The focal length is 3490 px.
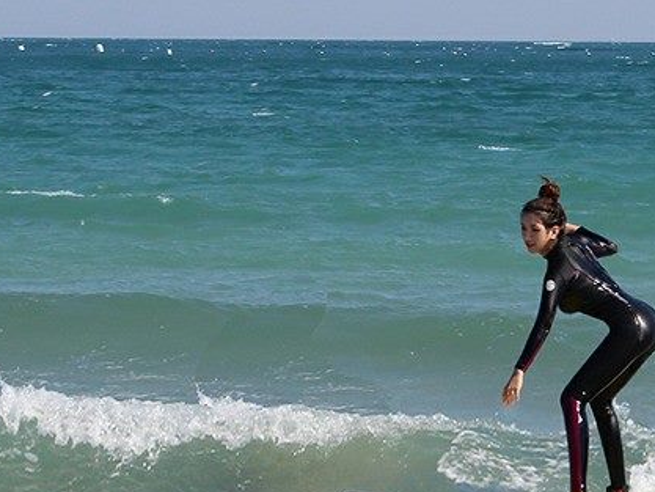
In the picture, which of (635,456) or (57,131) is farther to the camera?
(57,131)

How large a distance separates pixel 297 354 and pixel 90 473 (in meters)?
6.67

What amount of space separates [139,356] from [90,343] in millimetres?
1045

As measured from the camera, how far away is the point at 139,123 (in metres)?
77.8

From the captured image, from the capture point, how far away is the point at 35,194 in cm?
4822

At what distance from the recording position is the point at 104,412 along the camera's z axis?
76.1 ft

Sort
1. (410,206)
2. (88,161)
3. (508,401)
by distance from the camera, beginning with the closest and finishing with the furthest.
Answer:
(508,401), (410,206), (88,161)

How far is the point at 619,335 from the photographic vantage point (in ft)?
59.5

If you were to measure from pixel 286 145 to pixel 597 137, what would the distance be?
10.1 metres

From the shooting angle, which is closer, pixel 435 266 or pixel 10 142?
pixel 435 266

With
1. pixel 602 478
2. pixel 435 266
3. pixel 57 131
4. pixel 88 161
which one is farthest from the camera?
pixel 57 131

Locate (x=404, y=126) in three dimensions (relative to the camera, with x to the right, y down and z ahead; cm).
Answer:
(167, -258, 7554)

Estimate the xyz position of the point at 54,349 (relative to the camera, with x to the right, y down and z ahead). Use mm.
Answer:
(-2228, 845, 28580)

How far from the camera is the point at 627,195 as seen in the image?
4872 cm

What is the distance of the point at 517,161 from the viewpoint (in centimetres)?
5879

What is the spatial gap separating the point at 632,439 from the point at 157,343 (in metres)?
7.49

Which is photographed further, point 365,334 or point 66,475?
point 365,334

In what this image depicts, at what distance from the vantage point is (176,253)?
3775cm

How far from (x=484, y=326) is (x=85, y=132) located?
1690 inches

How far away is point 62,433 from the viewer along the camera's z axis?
74.6ft

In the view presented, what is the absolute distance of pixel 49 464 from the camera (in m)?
21.8

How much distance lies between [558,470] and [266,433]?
7.74 ft

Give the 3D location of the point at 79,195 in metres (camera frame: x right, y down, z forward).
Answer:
(-3.38, -0.69, 47.78)
